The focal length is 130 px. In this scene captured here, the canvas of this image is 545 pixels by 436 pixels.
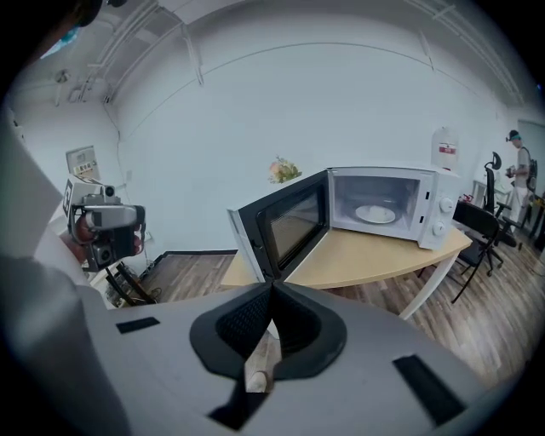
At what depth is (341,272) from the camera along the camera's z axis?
309 millimetres

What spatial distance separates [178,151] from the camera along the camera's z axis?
43.90 inches

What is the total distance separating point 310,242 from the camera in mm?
391

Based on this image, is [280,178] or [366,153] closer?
[280,178]

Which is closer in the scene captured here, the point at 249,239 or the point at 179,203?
the point at 249,239

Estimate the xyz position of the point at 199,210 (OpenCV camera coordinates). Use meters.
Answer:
(-0.856, -0.091, 1.387)

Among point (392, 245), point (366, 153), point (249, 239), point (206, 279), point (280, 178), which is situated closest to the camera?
point (249, 239)

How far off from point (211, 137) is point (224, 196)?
23.64 inches

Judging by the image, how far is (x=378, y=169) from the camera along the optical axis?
0.307 meters

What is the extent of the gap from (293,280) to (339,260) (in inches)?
5.91

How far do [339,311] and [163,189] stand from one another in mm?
1914

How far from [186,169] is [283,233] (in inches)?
56.51

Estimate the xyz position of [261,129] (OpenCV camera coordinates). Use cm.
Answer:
(-10.4, -77.6, 99.4)

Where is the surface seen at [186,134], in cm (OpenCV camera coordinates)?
(-88.4, -86.1, 104.3)

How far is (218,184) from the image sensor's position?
124.0 centimetres

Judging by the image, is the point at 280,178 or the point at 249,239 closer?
the point at 249,239

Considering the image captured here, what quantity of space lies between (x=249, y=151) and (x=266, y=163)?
19.6 cm

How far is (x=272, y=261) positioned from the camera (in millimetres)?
279

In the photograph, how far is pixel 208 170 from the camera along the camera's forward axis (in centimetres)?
118.6

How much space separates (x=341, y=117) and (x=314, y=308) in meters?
1.339

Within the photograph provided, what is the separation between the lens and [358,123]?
33.61 inches

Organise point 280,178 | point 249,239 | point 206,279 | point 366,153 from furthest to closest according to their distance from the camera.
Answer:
point 206,279
point 366,153
point 280,178
point 249,239

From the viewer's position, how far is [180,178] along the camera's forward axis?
123.8 centimetres
